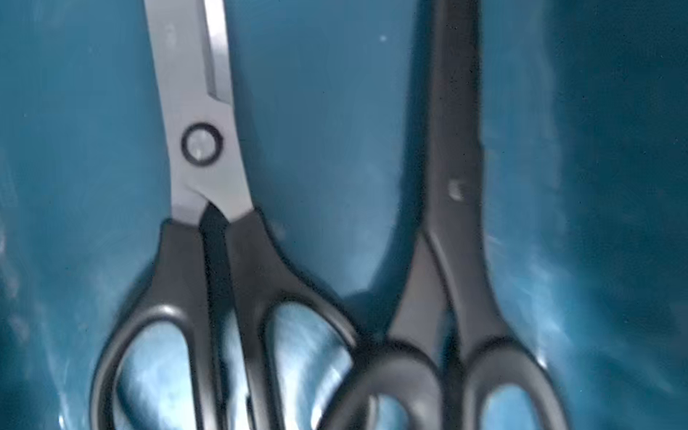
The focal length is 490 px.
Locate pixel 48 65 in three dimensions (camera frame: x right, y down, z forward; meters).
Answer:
(-0.071, -0.034, 0.106)

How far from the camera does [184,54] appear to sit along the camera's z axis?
4.29 inches

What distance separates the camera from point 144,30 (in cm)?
10.9

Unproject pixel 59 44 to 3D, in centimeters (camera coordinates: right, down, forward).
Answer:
(-6.8, -3.9, 10.6)

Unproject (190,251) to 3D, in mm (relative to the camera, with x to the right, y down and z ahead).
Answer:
(-38, 8, 115)

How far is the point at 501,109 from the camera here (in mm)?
128

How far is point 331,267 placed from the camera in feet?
0.416

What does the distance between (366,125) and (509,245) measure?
4.5cm

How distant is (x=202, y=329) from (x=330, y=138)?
0.054 meters

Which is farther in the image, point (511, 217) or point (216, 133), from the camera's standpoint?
point (511, 217)

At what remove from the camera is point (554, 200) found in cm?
13.3

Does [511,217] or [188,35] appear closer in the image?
[188,35]

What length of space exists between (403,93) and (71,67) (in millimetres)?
81

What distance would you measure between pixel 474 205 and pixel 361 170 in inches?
1.07

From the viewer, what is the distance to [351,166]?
124mm

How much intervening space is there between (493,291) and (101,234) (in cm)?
9.8

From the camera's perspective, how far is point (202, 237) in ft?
0.380

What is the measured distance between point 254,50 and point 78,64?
0.043m

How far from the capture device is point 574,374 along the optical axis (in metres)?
0.138

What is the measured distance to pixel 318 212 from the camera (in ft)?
0.407

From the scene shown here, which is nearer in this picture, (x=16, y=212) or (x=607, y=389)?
(x=16, y=212)
